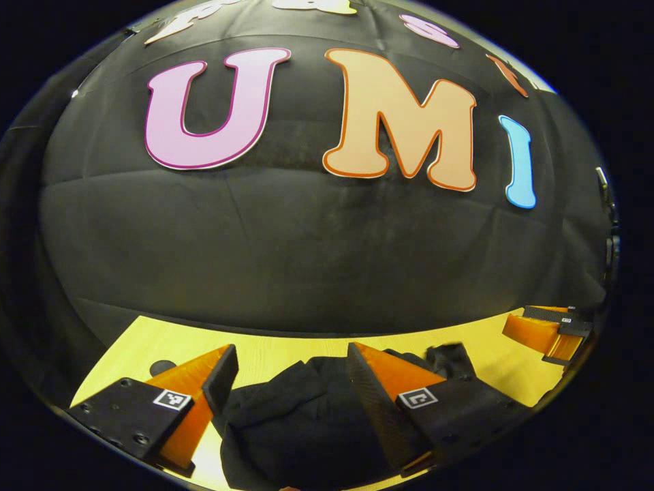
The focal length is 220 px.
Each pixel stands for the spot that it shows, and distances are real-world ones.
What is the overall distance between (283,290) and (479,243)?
1.550 feet

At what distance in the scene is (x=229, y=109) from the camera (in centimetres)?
28.7

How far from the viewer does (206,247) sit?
35.0 centimetres

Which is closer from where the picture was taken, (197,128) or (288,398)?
(288,398)

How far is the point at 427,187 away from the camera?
37.7cm

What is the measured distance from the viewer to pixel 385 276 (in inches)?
16.43

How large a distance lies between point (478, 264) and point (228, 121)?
64.8cm

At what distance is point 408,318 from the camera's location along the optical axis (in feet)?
1.506

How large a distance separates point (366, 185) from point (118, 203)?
1.677 ft

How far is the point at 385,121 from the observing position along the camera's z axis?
1.063 ft

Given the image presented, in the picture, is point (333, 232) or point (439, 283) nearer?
point (333, 232)

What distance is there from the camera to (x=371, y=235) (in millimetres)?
389

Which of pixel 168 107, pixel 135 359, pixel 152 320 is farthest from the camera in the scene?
pixel 152 320

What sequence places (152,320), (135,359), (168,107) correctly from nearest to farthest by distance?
(135,359), (168,107), (152,320)

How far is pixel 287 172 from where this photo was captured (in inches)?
13.30

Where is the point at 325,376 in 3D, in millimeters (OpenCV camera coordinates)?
(5, 229, 279)

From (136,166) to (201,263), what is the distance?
276 millimetres

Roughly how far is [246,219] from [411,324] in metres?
0.453

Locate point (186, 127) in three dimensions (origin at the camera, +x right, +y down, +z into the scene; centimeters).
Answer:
(-25.0, -25.5, 28.2)

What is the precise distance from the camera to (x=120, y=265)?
32.0 centimetres

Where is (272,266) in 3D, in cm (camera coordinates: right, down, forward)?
(-9.7, 4.4, 37.9)

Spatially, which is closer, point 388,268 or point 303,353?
point 303,353

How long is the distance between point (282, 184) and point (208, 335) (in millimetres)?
362
